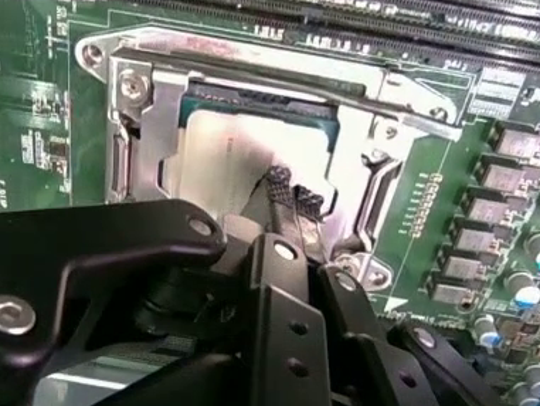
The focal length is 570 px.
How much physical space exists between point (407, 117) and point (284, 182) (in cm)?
3.7

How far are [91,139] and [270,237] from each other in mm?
73

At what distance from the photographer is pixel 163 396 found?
7.4 cm

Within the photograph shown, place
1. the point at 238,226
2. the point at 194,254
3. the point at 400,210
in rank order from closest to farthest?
the point at 194,254 → the point at 238,226 → the point at 400,210

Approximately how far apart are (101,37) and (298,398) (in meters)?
0.112

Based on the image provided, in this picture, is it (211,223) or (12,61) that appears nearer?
(211,223)

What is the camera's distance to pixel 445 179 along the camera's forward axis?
0.547 ft

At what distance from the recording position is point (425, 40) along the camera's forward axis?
0.480ft

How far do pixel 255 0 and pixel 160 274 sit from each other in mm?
76

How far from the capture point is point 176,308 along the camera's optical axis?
10.6 centimetres

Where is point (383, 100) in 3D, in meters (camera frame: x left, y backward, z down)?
(-0.030, -0.154, -0.027)

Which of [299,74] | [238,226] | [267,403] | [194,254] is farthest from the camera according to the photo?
[299,74]

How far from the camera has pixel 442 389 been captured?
0.346ft

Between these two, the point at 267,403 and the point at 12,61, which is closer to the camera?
the point at 267,403

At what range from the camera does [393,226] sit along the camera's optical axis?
6.88 inches

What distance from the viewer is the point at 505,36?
0.145 m

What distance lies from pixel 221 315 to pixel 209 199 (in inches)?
2.37

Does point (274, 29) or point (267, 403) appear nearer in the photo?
point (267, 403)

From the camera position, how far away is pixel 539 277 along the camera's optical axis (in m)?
0.182

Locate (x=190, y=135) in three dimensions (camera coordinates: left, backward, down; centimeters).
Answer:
(2.2, -15.4, -1.8)

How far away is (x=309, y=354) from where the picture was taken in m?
0.085

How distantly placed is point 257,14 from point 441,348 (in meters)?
0.090

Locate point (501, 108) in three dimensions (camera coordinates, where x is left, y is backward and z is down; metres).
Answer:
(-0.061, -0.156, -0.025)
